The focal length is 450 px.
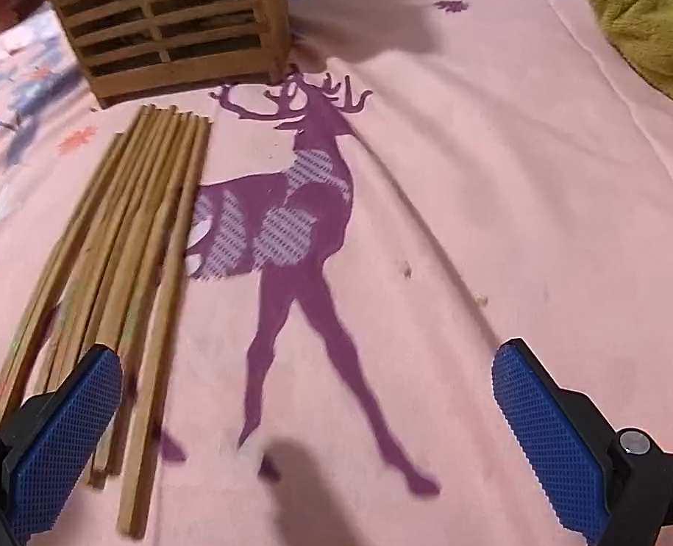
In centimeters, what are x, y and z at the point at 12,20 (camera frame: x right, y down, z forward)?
(-141.9, -106.2, 136.7)

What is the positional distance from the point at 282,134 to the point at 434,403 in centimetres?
15.4

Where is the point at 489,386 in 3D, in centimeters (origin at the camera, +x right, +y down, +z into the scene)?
(5.0, 3.8, 14.0)

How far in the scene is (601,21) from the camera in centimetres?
21.2

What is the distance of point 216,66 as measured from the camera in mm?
254

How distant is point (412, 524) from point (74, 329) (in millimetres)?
155

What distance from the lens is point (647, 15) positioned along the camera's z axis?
179 millimetres

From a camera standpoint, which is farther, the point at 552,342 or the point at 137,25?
the point at 137,25

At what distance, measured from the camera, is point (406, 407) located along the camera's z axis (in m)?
0.143

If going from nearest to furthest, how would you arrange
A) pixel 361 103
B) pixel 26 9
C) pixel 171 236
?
pixel 171 236 < pixel 361 103 < pixel 26 9

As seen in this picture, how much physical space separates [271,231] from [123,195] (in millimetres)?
89

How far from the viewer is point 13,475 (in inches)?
2.31

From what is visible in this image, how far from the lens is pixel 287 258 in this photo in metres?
0.181

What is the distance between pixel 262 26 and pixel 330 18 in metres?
0.078

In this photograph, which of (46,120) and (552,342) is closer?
(552,342)

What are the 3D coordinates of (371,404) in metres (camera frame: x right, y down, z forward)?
(0.012, 0.044, 0.145)

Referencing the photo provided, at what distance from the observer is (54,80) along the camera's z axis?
0.986 feet

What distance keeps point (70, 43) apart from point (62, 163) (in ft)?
0.278

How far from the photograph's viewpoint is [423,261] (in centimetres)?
16.9

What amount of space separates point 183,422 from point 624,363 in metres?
0.158

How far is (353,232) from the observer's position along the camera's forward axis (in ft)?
0.599

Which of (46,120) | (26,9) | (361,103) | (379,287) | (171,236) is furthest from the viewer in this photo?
(26,9)

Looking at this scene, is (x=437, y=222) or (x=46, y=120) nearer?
(x=437, y=222)
